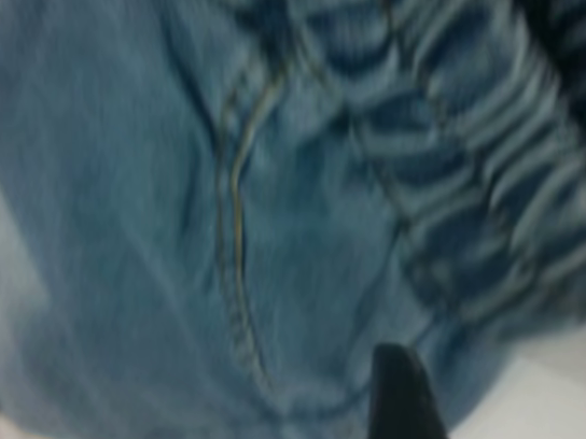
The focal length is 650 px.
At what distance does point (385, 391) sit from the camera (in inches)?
4.12

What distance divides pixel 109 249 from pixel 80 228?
0.061 feet

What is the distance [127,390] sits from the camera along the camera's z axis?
0.886 ft

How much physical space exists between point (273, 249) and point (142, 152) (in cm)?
5.7

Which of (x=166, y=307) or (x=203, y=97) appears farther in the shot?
(x=166, y=307)

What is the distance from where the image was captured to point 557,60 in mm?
105

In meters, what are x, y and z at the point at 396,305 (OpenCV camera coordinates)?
(0.023, 0.019, 0.145)

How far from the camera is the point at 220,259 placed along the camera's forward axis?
0.622 ft

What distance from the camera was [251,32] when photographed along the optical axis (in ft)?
0.46

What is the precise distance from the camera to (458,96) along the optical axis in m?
0.11

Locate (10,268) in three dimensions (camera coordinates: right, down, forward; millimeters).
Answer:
(-133, 23, 308)

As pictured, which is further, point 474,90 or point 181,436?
point 181,436

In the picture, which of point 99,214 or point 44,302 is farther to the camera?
point 44,302

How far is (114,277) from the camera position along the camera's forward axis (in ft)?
0.79

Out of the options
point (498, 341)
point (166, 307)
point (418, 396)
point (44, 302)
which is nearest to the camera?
point (418, 396)

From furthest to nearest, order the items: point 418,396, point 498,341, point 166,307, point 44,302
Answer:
point 44,302
point 166,307
point 498,341
point 418,396

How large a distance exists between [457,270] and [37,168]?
0.595ft

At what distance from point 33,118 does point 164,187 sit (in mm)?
74

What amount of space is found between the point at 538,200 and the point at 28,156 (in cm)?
20.3

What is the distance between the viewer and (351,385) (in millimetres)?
165

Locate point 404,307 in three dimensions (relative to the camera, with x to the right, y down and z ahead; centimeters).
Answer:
(2.4, 1.9, 14.3)

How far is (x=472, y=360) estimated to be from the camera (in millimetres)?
141

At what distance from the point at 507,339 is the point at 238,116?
7.7 cm
